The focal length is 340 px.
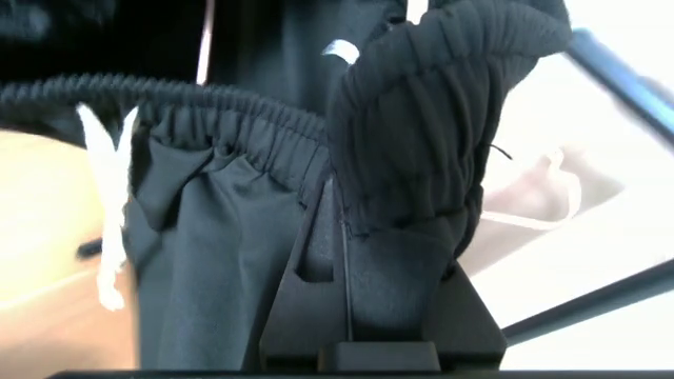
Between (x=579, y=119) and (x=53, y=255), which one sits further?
(x=53, y=255)

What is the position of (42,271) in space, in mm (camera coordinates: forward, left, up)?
(1048, 910, -246)

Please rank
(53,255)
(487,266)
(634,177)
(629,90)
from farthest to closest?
(53,255), (487,266), (634,177), (629,90)

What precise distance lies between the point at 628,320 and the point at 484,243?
231 mm

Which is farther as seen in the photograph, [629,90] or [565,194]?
[565,194]

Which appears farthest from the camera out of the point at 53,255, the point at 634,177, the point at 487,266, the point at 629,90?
the point at 53,255

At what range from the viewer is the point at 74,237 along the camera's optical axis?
3.757ft

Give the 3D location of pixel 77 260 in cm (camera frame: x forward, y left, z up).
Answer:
(110.9, 84.7, -22.6)

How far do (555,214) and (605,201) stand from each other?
6.9 centimetres

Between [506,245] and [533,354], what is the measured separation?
0.225 meters

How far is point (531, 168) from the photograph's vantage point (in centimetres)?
55.9

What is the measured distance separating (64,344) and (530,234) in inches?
49.47

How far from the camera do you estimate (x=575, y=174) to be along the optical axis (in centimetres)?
50.8

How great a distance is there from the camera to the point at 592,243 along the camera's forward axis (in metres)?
0.518

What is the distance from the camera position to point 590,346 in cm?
56.1

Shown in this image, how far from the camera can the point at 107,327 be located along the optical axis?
41.03 inches

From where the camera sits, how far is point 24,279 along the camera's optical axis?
101.6 cm

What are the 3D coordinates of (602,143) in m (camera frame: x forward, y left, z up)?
(0.474, -0.377, 0.068)

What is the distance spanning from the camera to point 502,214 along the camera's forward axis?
2.002ft

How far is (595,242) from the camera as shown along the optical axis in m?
0.514

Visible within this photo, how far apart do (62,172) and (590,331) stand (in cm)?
162.7

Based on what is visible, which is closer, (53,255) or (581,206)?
(581,206)

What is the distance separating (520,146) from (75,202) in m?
1.408
